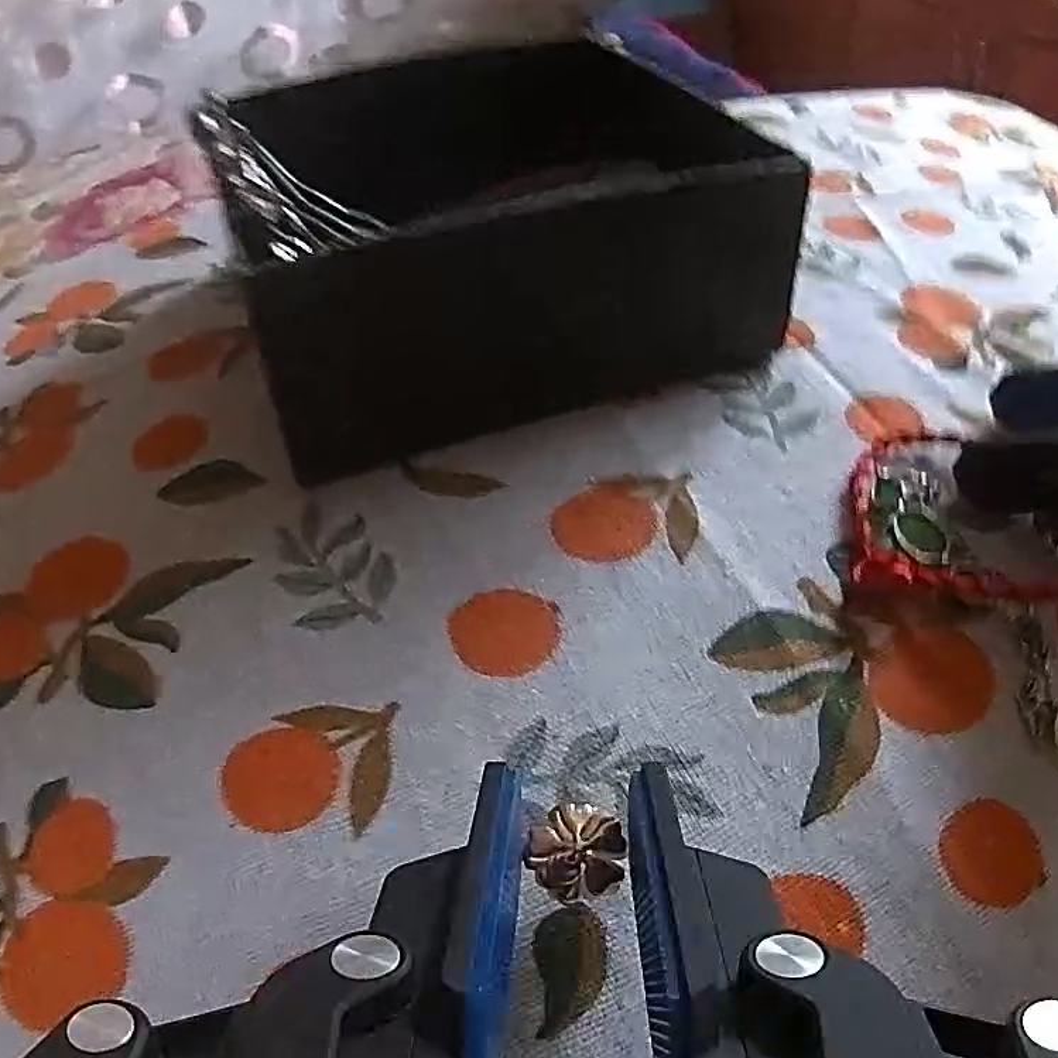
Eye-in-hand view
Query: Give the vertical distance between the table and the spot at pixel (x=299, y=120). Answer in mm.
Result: 47
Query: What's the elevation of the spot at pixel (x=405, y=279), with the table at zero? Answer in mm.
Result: 47
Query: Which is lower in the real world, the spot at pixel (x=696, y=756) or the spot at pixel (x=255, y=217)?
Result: spot at pixel (x=696, y=756)
